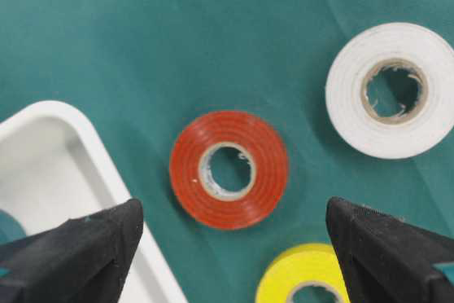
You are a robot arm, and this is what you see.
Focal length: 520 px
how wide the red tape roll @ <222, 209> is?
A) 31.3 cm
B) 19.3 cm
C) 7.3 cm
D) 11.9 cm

C) 7.3 cm

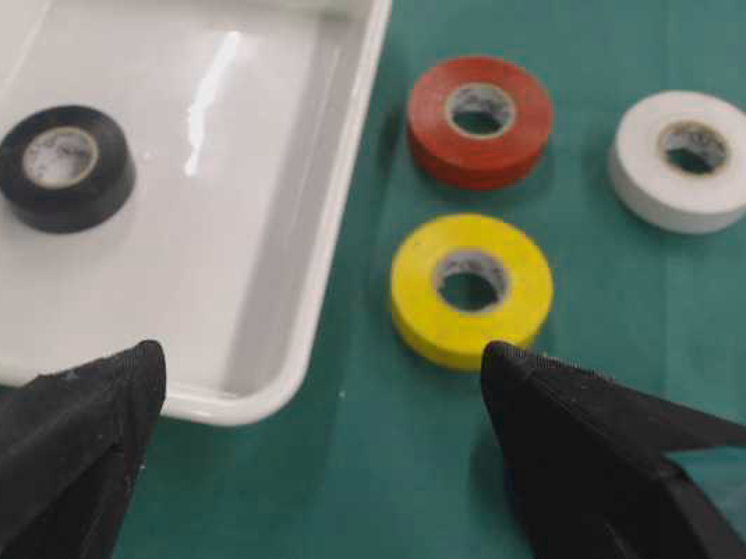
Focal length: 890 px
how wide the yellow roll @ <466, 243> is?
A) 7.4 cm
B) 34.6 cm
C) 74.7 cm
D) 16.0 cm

A) 7.4 cm

